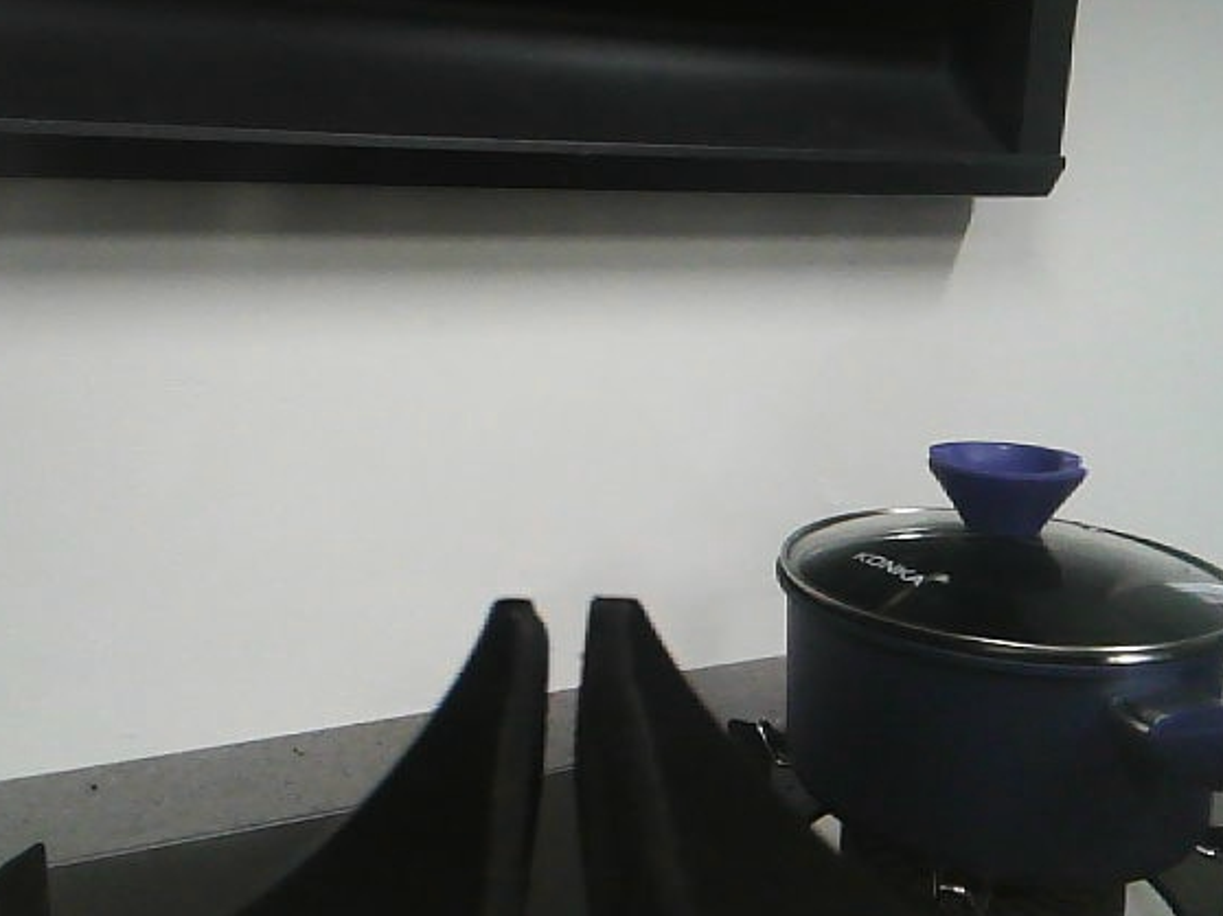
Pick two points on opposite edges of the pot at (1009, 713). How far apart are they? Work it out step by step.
Real size ≈ 16.2 cm
Edges: (1012, 446), (1036, 884)
Apparent size = √((1036 - 1012)² + (884 - 446)²) = 439 px
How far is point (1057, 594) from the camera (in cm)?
38.5
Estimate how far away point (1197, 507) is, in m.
0.818
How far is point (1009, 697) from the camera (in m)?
0.349
